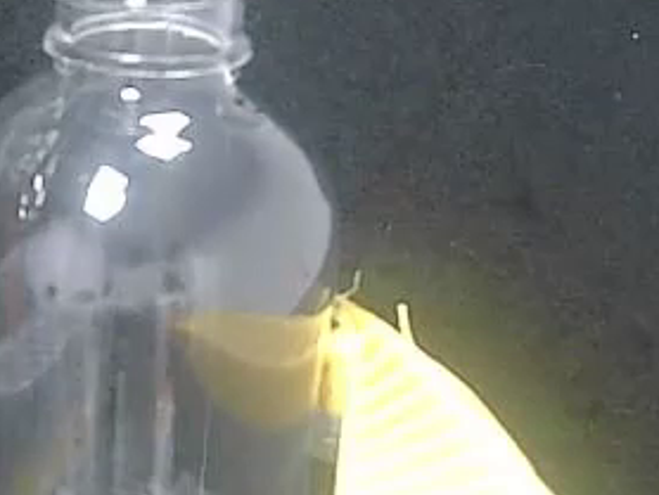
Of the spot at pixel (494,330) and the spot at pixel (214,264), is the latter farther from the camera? no
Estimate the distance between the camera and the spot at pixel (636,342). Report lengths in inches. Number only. 11.2
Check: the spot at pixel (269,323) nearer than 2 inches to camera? no
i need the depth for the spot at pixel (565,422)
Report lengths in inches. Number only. 10.3
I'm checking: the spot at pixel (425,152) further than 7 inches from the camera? yes
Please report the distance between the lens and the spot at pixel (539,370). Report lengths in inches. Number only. 10.5
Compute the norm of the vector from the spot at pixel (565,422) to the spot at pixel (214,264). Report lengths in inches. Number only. 6.7
